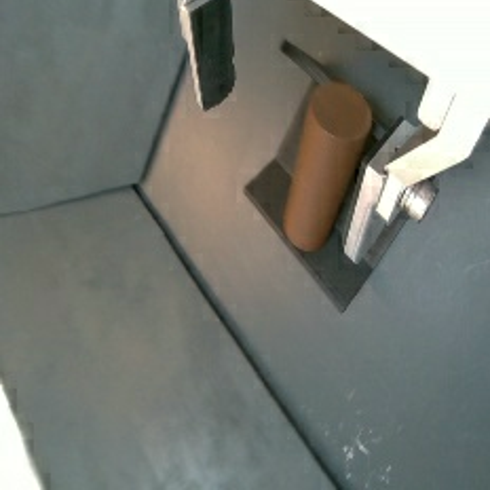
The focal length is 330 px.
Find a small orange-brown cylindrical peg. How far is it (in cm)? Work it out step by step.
Position in the image: (338, 119)
Endpoints: (297, 160), (352, 174)
Apparent size = sqrt((352 - 297)^2 + (174 - 160)^2) = 57 px
True size: about 3.8 cm
Depth = focal length * true size / apparent size = 330 * 3.8 / 57 = 22.0 cm
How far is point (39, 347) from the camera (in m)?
0.36
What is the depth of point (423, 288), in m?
0.27
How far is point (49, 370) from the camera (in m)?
0.35
